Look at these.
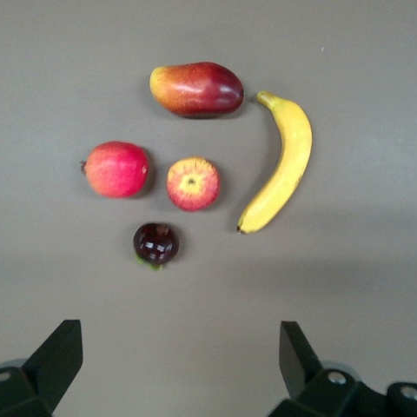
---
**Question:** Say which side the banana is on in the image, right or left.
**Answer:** Right

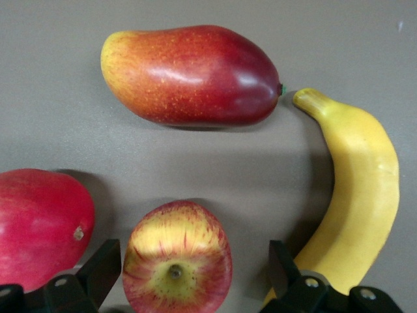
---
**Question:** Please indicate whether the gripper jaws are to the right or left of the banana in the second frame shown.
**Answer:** Left

